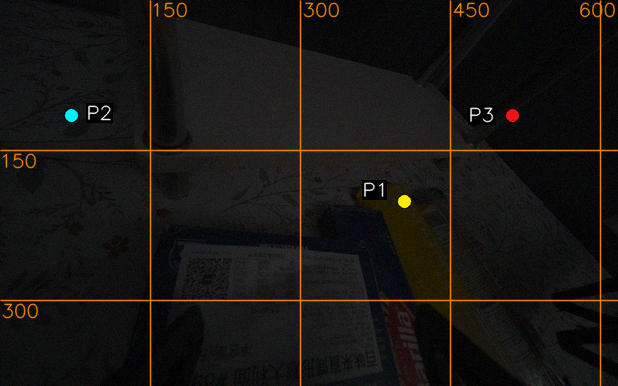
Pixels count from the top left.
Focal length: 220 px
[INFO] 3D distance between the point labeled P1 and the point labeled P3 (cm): 23.5
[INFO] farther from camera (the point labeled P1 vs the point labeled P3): point labeled P3
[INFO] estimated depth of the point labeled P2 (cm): 21.0
